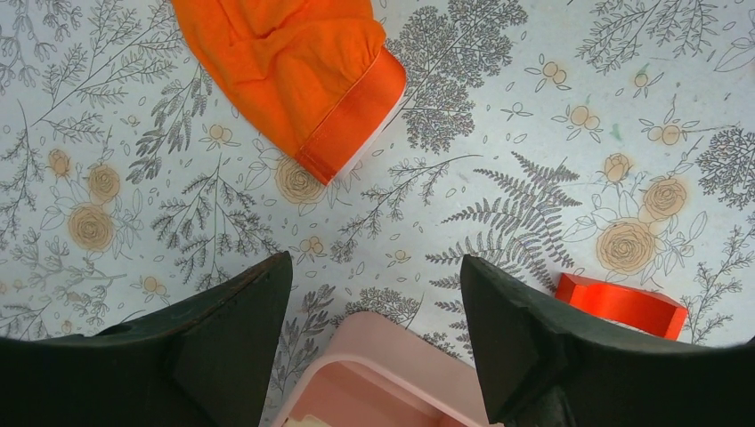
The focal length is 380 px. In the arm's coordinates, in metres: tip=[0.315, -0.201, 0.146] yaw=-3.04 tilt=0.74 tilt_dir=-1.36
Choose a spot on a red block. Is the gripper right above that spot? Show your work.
Red block: pixel (645, 310)
Where the gripper would land: (394, 218)
Gap right in the picture ~ 0.175 m
Gap up in the picture ~ -0.062 m
Picture right, in the arm's axes = (cos(yaw), sin(yaw)) = (cos(-3.04), sin(-3.04)) = (-0.995, -0.101)
Picture up, in the arm's axes = (-sin(yaw), cos(yaw)) = (0.101, -0.995)
Move = gap right * picture right + gap up * picture up = 0.175 * (-0.995, -0.101) + (-0.062) * (0.101, -0.995) = (-0.180, 0.044) m
New position = tip + move = (0.315, -0.201) + (-0.180, 0.044) = (0.135, -0.157) m
Length of the move = sqrt((-0.180)**2 + 0.044**2) = 0.185 m
Lined up (within 0.02 m)? 0.185 >= 0.02, so no
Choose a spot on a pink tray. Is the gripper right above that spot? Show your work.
Pink tray: pixel (365, 382)
Where the gripper would land: (394, 218)
Gap right in the picture ~ -0.023 m
Gap up in the picture ~ -0.133 m
Picture right, in the arm's axes = (cos(yaw), sin(yaw)) = (cos(-3.04), sin(-3.04)) = (-0.995, -0.101)
Picture up, in the arm's axes = (-sin(yaw), cos(yaw)) = (0.101, -0.995)
Move = gap right * picture right + gap up * picture up = -0.023 * (-0.995, -0.101) + (-0.133) * (0.101, -0.995) = (0.009, 0.135) m
New position = tip + move = (0.315, -0.201) + (0.009, 0.135) = (0.324, -0.066) m
Length of the move = sqrt(0.009**2 + 0.135**2) = 0.135 m
Lined up (within 0.02 m)? 0.135 >= 0.02, so no
